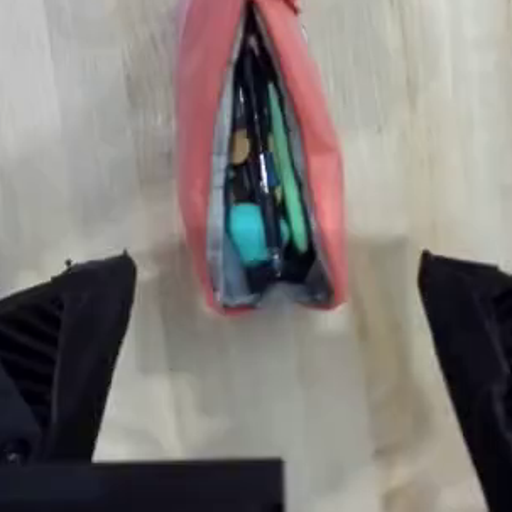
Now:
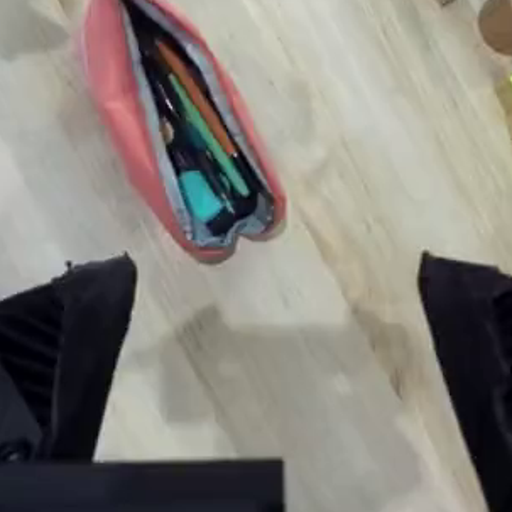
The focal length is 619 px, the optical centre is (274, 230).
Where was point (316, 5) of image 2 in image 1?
[466, 59]
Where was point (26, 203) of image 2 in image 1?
[56, 163]
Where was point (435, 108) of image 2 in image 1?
out of view
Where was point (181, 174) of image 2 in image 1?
[235, 205]
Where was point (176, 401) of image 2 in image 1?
[139, 439]
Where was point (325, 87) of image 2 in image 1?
[437, 156]
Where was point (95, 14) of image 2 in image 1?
out of view
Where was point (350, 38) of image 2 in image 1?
[488, 110]
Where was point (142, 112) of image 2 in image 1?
[223, 130]
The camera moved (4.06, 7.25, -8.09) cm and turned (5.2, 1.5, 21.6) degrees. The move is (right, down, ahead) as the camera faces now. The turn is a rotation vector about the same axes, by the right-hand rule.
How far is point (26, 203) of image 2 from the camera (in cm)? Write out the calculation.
In image 1: (56, 163)
Lens distortion: small
Corrected for the turn = (56, 163) rotated by (-5.2, -1.5, -21.6) degrees = (39, 306)
Shift in y = 306 − 203 = 103 px
Pixels from centre = 306 − 230 = 76 px
Depth = (focal length × move down − pixels from centre × move ahead) / shift = (619 × 7.25 − 76 × (-8.09)) / 103 = (4487.75 − (-614.84)) / 103 = 5102.59 / 103 = 49.5 cm
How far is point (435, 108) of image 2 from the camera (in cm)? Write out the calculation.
In image 1: out of view, so can't triangulate
Depth by eye ≈ 53.7 cm
